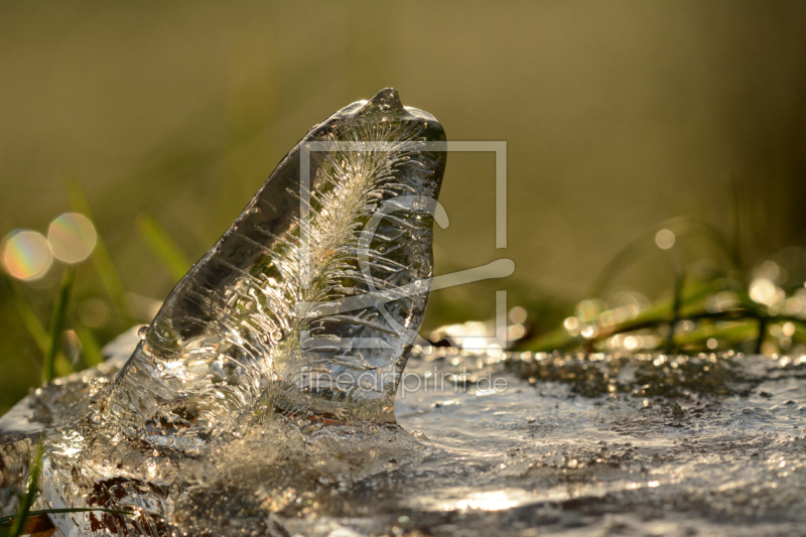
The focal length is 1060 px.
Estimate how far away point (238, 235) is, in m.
0.21
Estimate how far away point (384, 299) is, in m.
0.22
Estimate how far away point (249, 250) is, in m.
0.21
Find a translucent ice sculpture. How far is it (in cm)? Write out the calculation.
Pixel: (297, 291)
Endpoints: (161, 445), (442, 131)
Size in the image = sqrt((442 - 161)^2 + (445 - 131)^2) = 421 px
Real size: about 8.5 cm
Depth = focal length * real size / size in the image = 1060 * 8.5 / 421 = 21.4 cm
